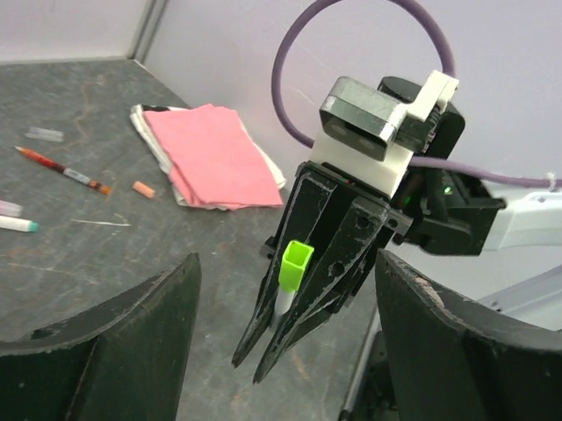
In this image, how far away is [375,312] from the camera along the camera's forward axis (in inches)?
26.40

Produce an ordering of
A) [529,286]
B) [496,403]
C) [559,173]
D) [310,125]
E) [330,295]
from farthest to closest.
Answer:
[310,125] > [559,173] > [529,286] > [330,295] > [496,403]

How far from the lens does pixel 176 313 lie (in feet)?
0.381

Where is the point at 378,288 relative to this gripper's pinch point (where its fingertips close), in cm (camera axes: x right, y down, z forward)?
(3.3, 0.9, -1.2)

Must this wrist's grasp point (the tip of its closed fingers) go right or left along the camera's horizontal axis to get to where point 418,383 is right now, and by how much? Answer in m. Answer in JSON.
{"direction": "right", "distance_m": 0.033}

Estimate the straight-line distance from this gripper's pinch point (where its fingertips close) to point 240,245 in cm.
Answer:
45.7

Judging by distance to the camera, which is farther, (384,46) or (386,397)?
(384,46)

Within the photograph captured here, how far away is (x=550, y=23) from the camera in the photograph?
0.554 metres

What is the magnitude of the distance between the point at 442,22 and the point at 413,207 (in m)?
0.453

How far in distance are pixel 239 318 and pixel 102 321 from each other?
437mm

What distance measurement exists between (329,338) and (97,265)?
33.6 cm

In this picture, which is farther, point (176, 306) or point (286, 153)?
point (286, 153)

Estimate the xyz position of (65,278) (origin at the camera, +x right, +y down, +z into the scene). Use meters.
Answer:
(-0.233, 0.074, 0.414)

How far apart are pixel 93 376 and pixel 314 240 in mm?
178

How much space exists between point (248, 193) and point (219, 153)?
0.091 meters

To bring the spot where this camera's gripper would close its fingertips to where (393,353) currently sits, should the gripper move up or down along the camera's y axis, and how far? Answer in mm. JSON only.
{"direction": "down", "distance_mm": 26}

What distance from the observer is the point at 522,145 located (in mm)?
627

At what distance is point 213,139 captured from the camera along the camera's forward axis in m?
0.692

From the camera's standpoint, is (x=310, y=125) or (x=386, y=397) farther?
(x=310, y=125)

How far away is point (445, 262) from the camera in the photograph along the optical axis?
2.499ft

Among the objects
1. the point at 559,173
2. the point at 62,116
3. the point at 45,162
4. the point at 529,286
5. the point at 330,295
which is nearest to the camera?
the point at 330,295

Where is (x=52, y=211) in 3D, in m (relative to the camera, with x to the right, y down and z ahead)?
(-0.274, 0.002, 0.460)

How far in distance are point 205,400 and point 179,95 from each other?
2.189ft

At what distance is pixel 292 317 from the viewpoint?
0.227 meters

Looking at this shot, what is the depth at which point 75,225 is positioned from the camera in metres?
0.465

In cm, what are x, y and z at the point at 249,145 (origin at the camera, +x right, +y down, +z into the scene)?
(-6.0, -12.8, 74.7)

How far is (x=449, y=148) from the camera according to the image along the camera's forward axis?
0.287 meters
